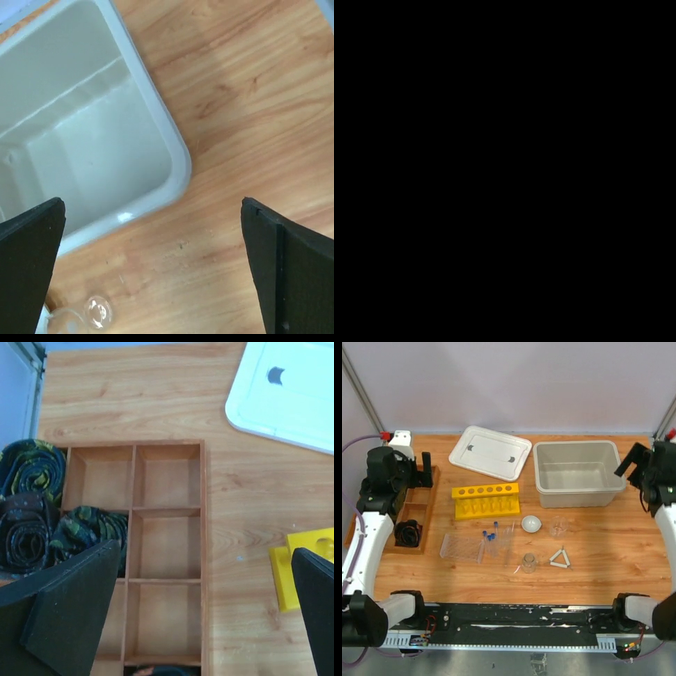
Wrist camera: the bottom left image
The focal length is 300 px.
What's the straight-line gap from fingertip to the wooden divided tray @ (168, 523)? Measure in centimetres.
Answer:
24.9 cm
